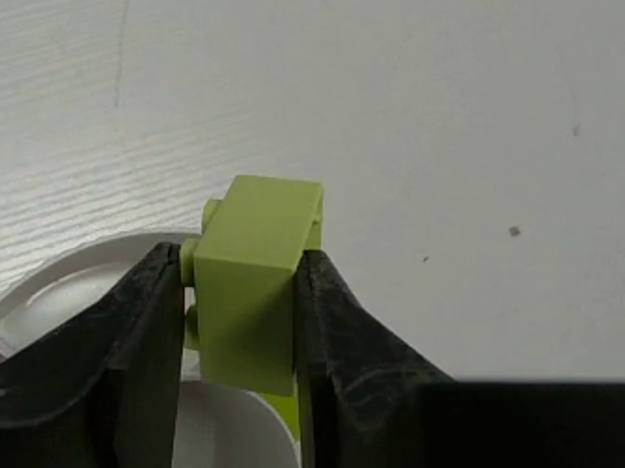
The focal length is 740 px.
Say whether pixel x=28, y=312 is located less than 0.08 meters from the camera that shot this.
no
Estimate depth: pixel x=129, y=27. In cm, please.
32.5 centimeters
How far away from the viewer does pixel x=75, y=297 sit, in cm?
21.6 centimeters
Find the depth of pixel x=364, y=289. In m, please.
0.351 meters
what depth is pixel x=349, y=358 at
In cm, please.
8.9 centimeters
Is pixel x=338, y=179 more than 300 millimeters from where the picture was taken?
yes
